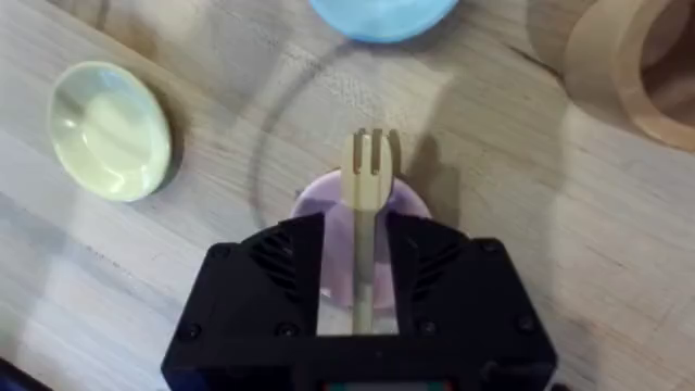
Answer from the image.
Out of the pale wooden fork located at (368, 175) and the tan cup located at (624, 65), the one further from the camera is the pale wooden fork.
